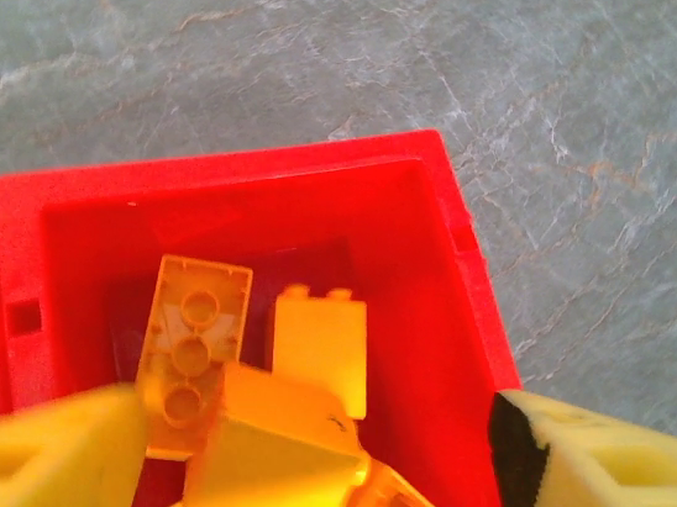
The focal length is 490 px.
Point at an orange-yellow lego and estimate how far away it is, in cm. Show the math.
Location: (199, 306)
Opposite edges: (167, 458), (210, 261)
Span in the image = sqrt((210 - 167)^2 + (458 - 261)^2) = 202 px
Real span: about 6.4 cm
Distance from the camera = focal length * real span / span in the image = 490 * 6.4 / 202 = 15.5 cm
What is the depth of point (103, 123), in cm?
20.4
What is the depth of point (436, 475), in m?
0.164
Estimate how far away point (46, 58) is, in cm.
20.7
